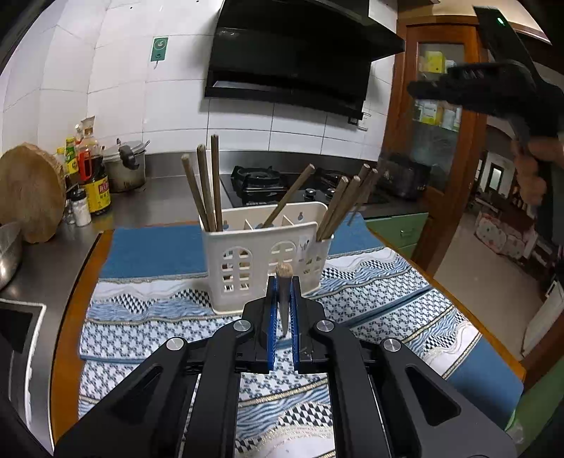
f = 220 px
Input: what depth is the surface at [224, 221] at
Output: 293 mm
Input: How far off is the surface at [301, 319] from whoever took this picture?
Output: 85 mm
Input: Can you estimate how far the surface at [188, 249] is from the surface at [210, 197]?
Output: 261 mm
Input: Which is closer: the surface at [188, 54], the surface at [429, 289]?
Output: The surface at [429, 289]
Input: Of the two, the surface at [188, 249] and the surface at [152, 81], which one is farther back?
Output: The surface at [152, 81]
